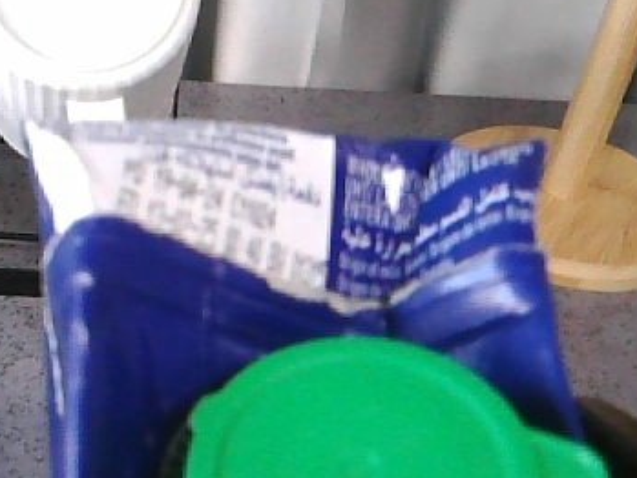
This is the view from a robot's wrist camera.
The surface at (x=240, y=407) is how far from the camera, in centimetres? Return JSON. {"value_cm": 7.9}
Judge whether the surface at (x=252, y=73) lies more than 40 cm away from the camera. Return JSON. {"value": true}
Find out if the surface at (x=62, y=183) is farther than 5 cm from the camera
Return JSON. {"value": true}
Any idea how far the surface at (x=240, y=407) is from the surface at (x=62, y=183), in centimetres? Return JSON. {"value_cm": 3.2}
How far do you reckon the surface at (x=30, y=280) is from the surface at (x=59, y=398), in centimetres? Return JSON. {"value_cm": 30.6}
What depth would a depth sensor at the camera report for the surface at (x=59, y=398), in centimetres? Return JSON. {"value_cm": 8.3}
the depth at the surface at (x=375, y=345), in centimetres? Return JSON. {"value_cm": 8.5}
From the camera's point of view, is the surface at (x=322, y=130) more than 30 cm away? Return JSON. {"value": true}
